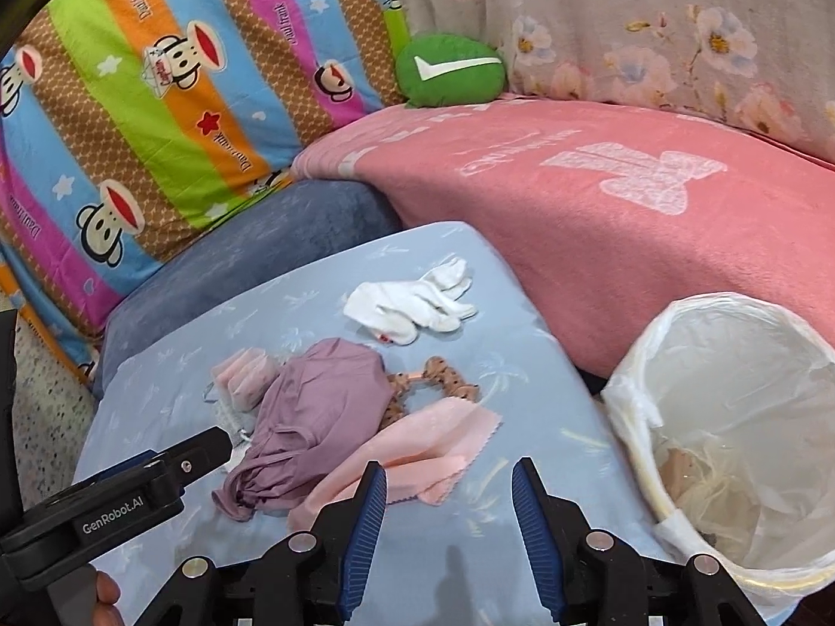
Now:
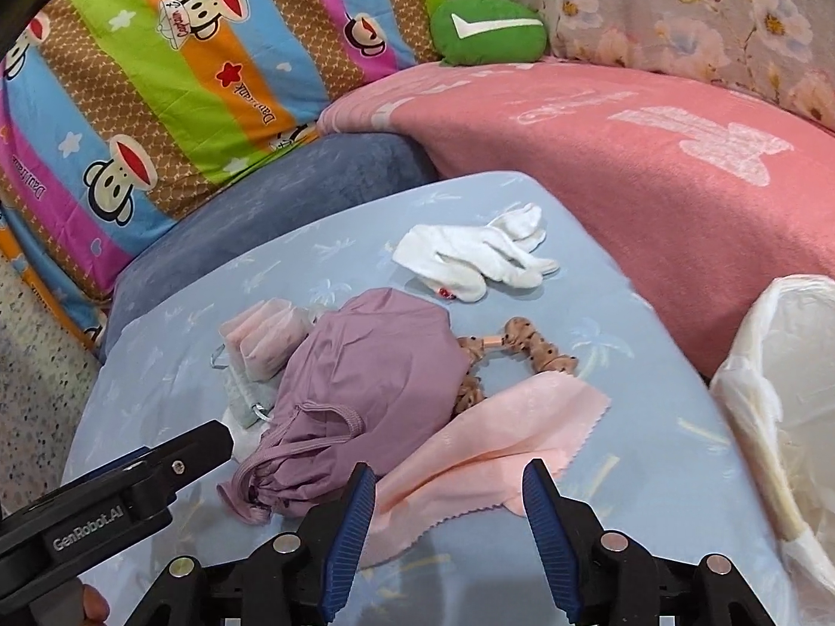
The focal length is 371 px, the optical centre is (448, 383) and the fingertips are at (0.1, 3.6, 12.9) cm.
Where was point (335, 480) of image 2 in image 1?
[296, 479]
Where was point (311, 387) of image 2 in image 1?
[281, 414]
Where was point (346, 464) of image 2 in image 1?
[304, 468]
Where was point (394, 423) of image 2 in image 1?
[334, 438]
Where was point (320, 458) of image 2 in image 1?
[287, 465]
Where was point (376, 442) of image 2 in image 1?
[322, 452]
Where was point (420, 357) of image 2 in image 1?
[353, 392]
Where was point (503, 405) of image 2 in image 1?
[412, 423]
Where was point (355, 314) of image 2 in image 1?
[311, 360]
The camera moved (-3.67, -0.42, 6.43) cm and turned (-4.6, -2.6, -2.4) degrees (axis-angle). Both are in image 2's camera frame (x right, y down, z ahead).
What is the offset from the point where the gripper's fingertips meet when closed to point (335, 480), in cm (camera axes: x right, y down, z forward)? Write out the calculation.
In image 1: (296, 479)
Lens distortion: too large to triangulate
Depth ≈ 15.5 cm
Right of the camera ≈ -5.0 cm
Down from the camera ≈ 4.3 cm
From the fingertips = (right, down, depth) − fingertips = (-5.0, 4.3, 15.5) − (0.1, 3.6, 12.9) = (-5.1, 0.7, 2.6) cm
If I closed now, would that point be between the fingertips? no
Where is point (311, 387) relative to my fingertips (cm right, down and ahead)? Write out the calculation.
In image 1: (281, 414)
Lens distortion: too large to triangulate
Depth ≈ 18.4 cm
Right of the camera ≈ -7.1 cm
Down from the camera ≈ 0.2 cm
From the fingertips = (right, down, depth) − fingertips = (-7.1, 0.2, 18.4) − (0.1, 3.6, 12.9) = (-7.2, -3.4, 5.5) cm
If I closed now, would that point be between the fingertips? no
